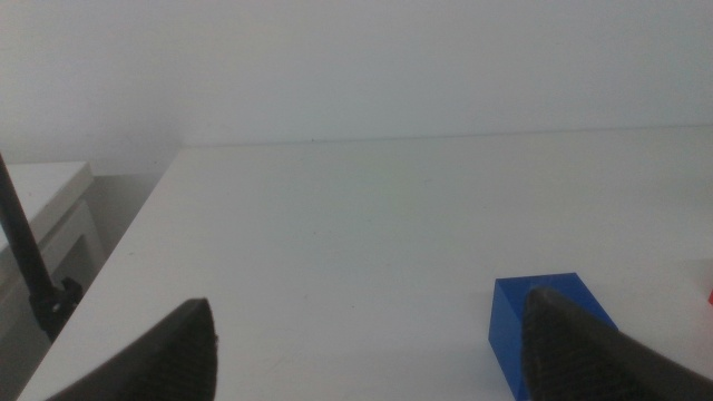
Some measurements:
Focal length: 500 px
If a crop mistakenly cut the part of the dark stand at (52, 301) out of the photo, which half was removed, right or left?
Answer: Left.
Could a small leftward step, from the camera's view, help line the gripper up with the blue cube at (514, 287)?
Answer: No.
